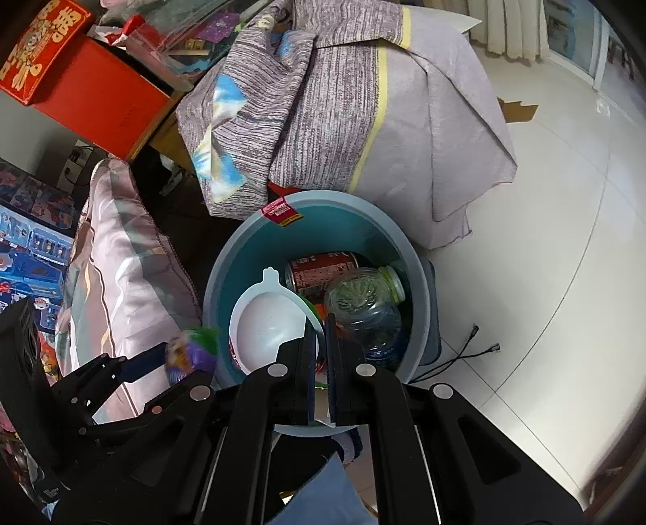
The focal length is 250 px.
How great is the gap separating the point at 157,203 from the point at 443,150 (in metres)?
0.685

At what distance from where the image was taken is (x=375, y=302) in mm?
220

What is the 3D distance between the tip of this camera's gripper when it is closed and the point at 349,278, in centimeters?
12.0

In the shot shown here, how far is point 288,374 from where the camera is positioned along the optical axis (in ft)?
0.246

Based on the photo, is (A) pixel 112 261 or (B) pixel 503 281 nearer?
(A) pixel 112 261

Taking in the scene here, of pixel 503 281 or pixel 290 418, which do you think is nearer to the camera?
pixel 290 418

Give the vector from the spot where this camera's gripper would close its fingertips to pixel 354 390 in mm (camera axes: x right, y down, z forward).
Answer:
(10, 6, -57)

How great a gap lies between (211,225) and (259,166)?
532 mm

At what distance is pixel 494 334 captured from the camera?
46.2 cm

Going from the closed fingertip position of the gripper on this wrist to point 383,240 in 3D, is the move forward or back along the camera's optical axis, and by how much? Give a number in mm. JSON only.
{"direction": "forward", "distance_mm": 100}

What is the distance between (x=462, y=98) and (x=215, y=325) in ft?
1.423

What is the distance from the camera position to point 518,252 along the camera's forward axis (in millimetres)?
483

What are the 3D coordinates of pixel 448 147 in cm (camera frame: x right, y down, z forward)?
(19.0, -16.6, 30.3)

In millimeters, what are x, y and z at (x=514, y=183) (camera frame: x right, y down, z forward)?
(556, -219, 522)

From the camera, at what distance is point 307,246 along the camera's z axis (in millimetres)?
327

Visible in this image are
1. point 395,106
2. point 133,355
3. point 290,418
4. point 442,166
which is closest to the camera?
point 290,418

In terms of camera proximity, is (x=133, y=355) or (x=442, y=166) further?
(x=442, y=166)

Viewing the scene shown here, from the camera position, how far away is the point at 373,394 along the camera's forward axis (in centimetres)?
6.6

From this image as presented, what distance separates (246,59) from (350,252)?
0.932 ft

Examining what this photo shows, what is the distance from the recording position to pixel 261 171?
0.237 metres

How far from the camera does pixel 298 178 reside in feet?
0.809

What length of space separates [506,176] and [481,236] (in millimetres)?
187

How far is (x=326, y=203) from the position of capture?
0.241 meters

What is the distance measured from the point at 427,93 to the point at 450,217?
30.2cm

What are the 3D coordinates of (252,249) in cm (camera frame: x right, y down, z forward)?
(-8.0, -1.2, 29.0)

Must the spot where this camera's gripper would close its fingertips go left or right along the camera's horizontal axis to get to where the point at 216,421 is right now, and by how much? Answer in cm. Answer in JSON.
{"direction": "left", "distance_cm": 3.4}

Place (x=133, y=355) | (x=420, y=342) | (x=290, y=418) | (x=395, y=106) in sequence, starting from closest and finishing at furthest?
(x=290, y=418), (x=420, y=342), (x=133, y=355), (x=395, y=106)
